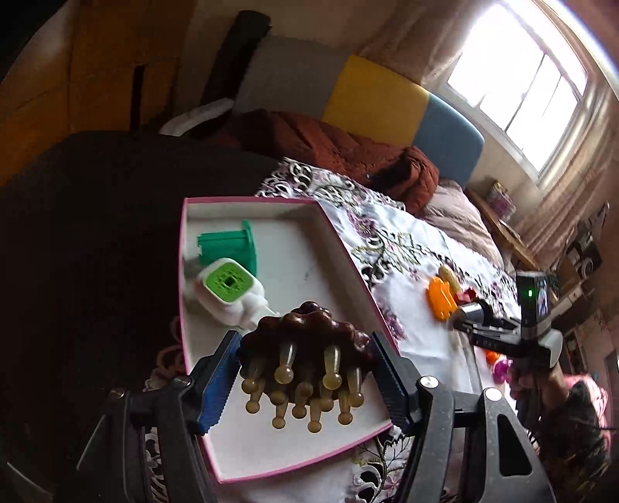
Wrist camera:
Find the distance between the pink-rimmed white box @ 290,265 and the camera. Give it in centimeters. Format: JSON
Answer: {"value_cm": 28.1}
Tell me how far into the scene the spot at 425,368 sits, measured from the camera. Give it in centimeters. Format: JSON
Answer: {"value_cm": 24.2}
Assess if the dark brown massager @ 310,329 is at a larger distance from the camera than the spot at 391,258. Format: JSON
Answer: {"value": false}
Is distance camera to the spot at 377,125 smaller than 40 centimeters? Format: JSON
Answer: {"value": false}
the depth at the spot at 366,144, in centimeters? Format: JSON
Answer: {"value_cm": 78.7}
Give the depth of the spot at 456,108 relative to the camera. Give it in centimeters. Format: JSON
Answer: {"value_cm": 96.0}
